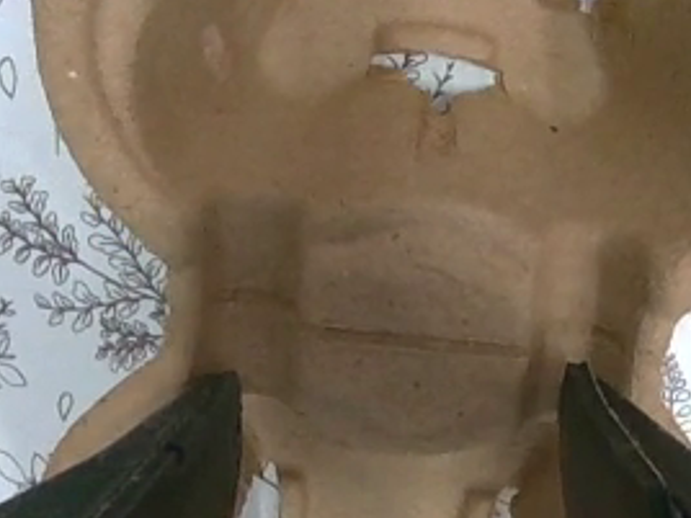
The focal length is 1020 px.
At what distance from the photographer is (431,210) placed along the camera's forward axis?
0.142 m

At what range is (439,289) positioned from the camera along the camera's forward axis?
5.56 inches

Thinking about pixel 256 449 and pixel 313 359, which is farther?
pixel 256 449

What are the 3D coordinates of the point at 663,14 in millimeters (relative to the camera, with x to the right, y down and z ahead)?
(46, -35, 144)

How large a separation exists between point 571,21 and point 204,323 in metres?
0.077

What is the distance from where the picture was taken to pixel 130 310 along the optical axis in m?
0.186

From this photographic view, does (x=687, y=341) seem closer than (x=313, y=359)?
No

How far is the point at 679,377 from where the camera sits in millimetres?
183

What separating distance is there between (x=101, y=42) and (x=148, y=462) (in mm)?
58

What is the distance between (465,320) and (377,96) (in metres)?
0.045

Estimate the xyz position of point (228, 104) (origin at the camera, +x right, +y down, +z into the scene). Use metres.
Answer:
(-0.018, -0.024, 0.161)

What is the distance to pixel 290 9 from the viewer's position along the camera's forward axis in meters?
0.167

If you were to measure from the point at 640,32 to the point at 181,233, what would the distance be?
0.074 metres

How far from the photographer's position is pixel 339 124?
0.533 ft

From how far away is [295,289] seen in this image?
144 mm

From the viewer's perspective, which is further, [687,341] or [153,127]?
[687,341]

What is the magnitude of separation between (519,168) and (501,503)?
6.5 cm

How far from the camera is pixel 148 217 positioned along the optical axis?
0.140 meters

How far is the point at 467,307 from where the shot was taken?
142 millimetres

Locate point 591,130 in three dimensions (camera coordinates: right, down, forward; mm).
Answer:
(38, -20, 155)

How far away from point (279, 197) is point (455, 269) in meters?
0.027
